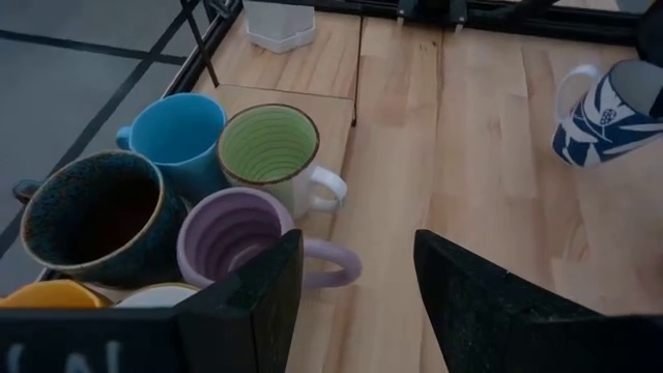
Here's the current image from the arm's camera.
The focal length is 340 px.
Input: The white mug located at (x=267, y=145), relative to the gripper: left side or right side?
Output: Left
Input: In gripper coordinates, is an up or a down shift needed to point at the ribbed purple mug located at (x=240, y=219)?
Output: Down
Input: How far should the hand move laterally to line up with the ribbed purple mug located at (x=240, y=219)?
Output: Left: 88 millimeters
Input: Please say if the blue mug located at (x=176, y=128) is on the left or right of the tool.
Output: Left
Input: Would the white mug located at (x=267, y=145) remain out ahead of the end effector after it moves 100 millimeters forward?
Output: Yes
